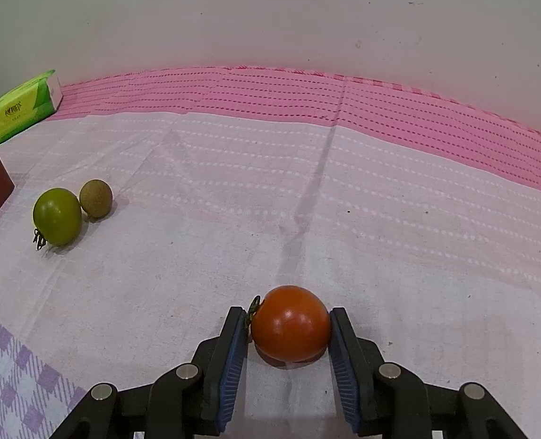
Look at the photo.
**Question:** Nearer to camera: the surface at [278, 265], or the surface at [402, 341]? Answer in JSON.
**Answer:** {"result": "surface at [402, 341]"}

**Question:** Camera distance of the surface at [270, 206], in centimetres? Answer in JSON.
**Answer:** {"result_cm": 17.4}

**Question:** Using depth, how far is the surface at [531, 316] from the surface at [278, 265], in centimetres? Answer in JSON.
**Answer:** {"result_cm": 15.5}

**Question:** What's the spatial distance between the surface at [224, 196] and the surface at [270, 206], in centimetres? Answer in JSON.
**Answer:** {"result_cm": 3.2}

**Question:** depth from camera for the surface at [142, 61]
In centimetres, please. Answer in JSON.
**Answer:** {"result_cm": 38.5}

**Question:** What's the depth to the surface at [224, 196], in centimetres? Answer in JSON.
**Answer:** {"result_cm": 18.2}

**Question:** What's the z-distance of the surface at [517, 120] from the camera, in centimetres? Answer in JSON.
**Answer:** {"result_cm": 28.3}

**Question:** Guess how far the surface at [531, 316] is from the lens. In centimetres, please. Answer in JSON.
**Answer:** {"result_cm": 11.1}

